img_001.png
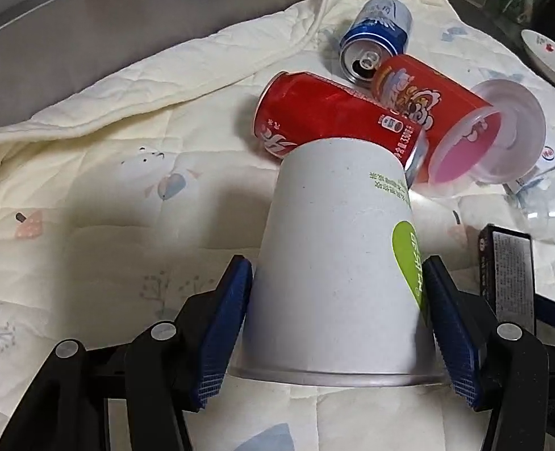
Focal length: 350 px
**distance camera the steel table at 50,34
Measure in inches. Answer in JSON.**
{"estimate_in": 7.3}

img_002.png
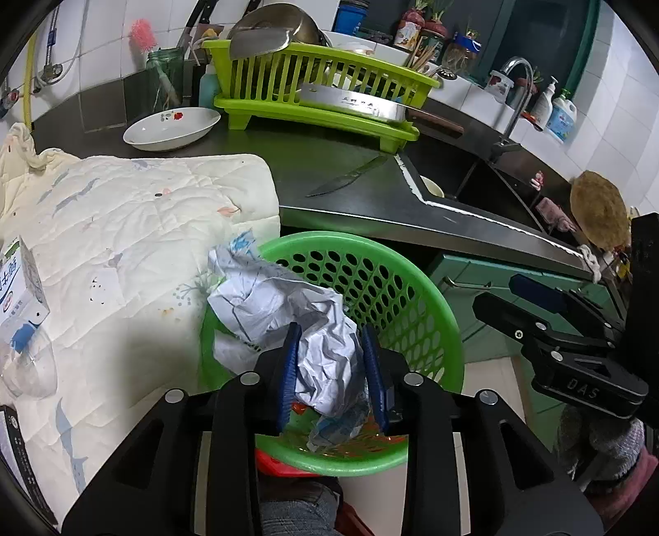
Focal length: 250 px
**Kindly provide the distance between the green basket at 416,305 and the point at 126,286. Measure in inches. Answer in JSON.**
{"estimate_in": 12.7}

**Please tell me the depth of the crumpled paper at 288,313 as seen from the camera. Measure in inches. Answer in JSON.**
{"estimate_in": 4.6}

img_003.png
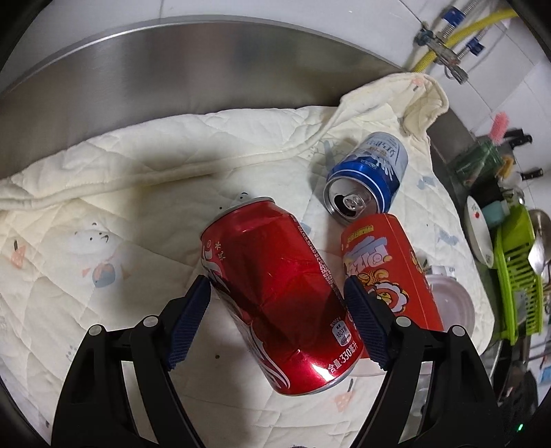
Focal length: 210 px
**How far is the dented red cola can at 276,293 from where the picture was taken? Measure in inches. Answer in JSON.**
{"estimate_in": 3.7}

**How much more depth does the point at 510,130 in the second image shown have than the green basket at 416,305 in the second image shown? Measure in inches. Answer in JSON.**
{"estimate_in": 11.0}

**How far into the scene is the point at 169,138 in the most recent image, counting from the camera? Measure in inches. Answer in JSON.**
{"estimate_in": 5.9}

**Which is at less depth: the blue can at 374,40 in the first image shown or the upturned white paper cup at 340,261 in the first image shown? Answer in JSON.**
{"estimate": "upturned white paper cup"}

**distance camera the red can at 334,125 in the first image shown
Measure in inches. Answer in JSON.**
{"estimate_in": 8.2}

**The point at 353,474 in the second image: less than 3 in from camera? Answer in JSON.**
{"estimate": false}

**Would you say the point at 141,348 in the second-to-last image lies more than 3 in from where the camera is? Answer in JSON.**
{"estimate": true}

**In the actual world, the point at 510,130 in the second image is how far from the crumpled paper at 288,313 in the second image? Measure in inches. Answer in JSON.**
{"estimate_in": 35.8}

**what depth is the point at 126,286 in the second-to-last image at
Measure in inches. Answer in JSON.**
{"estimate_in": 6.4}

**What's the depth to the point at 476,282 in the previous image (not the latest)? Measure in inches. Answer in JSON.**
{"estimate_in": 17.3}

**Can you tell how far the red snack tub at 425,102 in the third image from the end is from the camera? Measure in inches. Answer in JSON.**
{"estimate_in": 9.1}

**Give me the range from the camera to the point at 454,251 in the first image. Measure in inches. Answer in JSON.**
{"estimate_in": 9.4}

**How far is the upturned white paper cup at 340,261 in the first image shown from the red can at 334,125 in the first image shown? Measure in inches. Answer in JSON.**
{"estimate_in": 5.2}

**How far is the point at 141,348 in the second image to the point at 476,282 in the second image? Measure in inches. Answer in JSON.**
{"estimate_in": 20.4}

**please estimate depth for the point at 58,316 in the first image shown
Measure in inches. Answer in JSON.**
{"estimate_in": 7.2}

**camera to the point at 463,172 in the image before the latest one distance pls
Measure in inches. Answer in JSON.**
{"estimate_in": 29.9}

